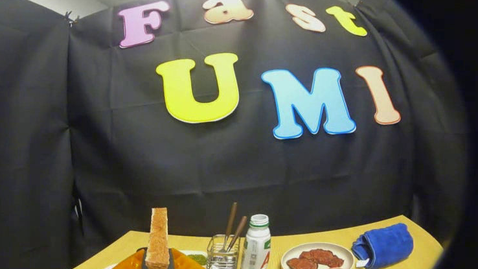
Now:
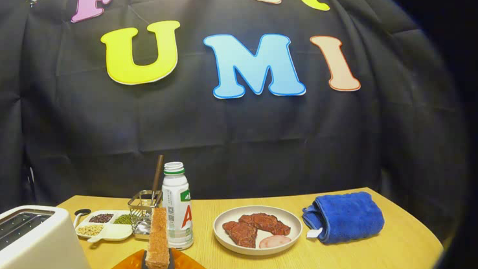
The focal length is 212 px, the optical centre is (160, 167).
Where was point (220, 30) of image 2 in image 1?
[276, 65]
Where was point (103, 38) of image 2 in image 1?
[159, 69]
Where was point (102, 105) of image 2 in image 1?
[163, 143]
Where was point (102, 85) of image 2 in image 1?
[161, 121]
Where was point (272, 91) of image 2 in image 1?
[327, 130]
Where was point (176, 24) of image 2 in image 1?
[234, 57]
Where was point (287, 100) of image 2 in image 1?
[339, 137]
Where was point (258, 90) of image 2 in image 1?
[314, 129]
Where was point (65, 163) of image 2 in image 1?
[121, 198]
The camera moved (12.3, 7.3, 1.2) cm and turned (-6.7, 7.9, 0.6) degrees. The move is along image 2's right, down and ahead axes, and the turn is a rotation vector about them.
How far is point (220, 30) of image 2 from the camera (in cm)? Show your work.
Match in image 1: (276, 65)
Lens distortion: too large to triangulate
Depth by eye ≈ 63.1 cm
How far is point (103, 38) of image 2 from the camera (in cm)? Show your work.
Match in image 1: (159, 69)
Lens distortion: too large to triangulate
Depth by eye ≈ 71.6 cm
